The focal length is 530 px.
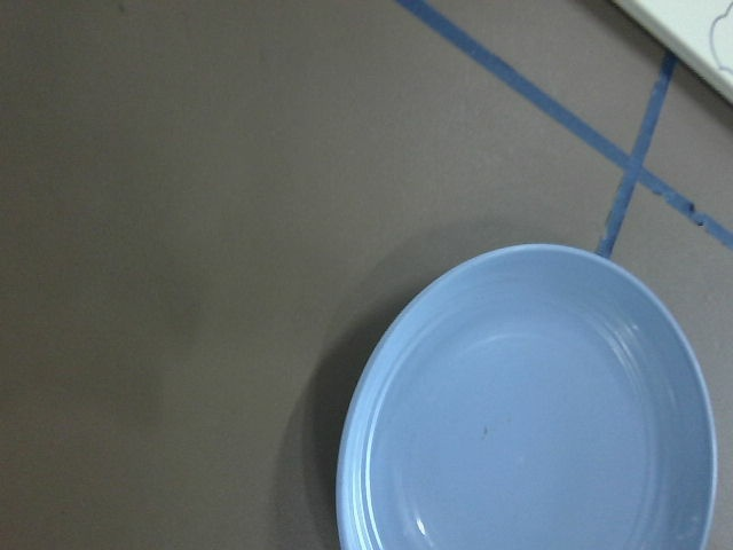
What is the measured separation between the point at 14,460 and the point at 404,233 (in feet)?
0.535

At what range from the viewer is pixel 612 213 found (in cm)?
26.8

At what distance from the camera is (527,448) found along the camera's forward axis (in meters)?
0.241

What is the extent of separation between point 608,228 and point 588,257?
0.039 meters

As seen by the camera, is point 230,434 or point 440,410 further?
point 440,410

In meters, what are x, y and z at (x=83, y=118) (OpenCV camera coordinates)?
(-0.100, -0.056, 0.187)

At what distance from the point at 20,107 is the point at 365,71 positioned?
0.425ft

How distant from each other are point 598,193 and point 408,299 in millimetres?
118

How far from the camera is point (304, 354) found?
0.688 feet

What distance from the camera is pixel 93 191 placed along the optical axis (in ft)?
0.613

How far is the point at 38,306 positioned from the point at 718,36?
35.8 cm

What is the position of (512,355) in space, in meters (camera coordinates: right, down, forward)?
(0.066, 0.035, 0.240)

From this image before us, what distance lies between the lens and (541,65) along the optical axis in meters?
0.258

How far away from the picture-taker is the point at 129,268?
7.46 inches

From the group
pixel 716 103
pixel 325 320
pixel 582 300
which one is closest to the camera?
pixel 325 320

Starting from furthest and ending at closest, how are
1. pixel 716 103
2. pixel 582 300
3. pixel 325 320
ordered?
pixel 716 103 > pixel 582 300 > pixel 325 320

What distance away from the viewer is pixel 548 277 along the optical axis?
23.8 cm

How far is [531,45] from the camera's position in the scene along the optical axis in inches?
10.11

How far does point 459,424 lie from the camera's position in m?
0.229

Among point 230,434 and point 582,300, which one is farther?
point 582,300

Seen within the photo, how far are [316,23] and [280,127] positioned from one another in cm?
4.8

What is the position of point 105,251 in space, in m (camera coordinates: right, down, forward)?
(-0.092, -0.009, 0.187)

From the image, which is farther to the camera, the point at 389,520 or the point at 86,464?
the point at 389,520
